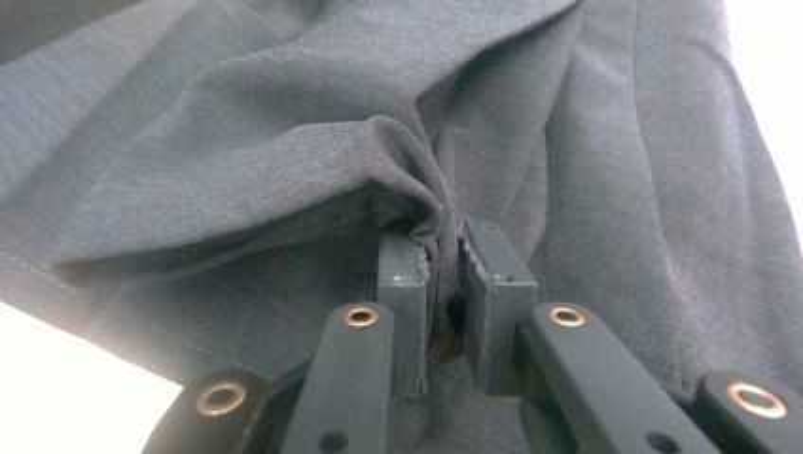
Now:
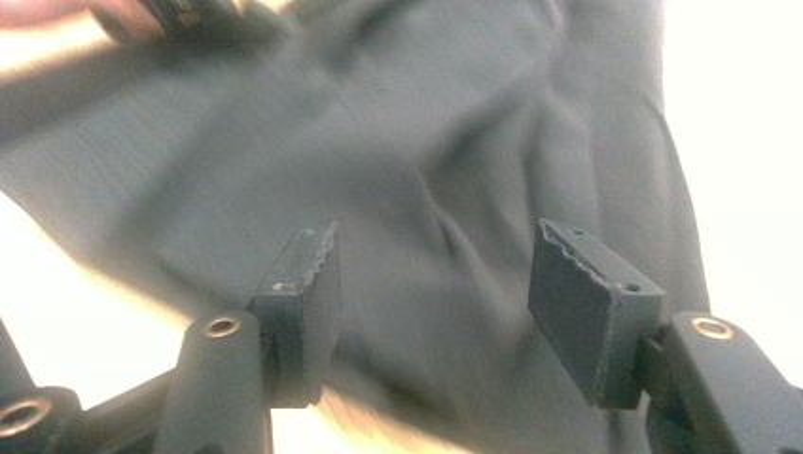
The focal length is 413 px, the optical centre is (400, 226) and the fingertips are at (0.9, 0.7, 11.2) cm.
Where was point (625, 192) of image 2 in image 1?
[682, 161]
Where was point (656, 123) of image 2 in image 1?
[724, 79]
